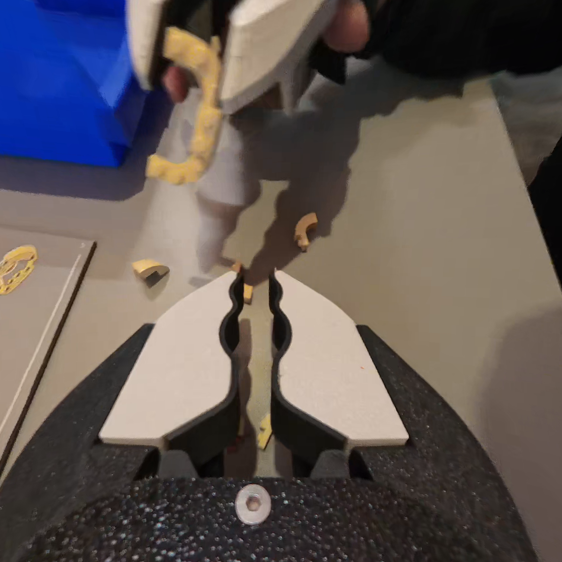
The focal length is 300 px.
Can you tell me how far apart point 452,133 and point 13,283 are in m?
0.337

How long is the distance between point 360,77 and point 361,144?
0.276 ft

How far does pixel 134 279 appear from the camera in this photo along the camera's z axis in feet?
0.588

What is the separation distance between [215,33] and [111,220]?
12.3cm

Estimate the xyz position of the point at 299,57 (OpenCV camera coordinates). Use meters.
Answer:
(0.005, -0.077, 0.111)

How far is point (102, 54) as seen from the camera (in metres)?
0.271

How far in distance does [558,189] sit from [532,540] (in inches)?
9.26

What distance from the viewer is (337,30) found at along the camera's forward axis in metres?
0.125

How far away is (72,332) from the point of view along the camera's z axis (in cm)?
16.0

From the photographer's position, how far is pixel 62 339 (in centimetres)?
15.8

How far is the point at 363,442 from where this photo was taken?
62 mm

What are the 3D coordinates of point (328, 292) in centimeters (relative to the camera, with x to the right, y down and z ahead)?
(2.8, 0.9, 18.9)

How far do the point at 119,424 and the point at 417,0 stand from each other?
290mm

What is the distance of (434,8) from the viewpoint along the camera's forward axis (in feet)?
0.732

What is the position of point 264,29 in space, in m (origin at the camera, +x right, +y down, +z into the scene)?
(-0.006, -0.077, 0.098)

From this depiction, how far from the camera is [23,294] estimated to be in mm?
165

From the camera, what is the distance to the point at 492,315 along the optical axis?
193 millimetres

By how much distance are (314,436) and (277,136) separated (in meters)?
0.236
